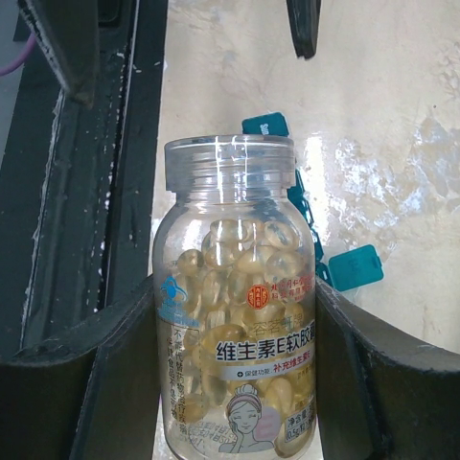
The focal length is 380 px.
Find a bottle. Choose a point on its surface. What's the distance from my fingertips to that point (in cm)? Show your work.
Where the fingertips would meet: pixel (237, 281), depth ≈ 14.9 cm
Bottle: pixel (235, 249), depth ≈ 10.0 cm
Forward = object depth − fingertip depth = 10.0 − 14.9 = -4.9 cm
Right of the fingertips ≈ 0.0 cm
Down from the fingertips ≈ -1.4 cm
Total distance = √(forward² + right² + down²) = √((-4.9)² + 0.0² + (-1.4)²) = 5.1 cm
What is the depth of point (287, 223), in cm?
10.7
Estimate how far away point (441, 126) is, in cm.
36.0
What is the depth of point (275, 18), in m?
0.41
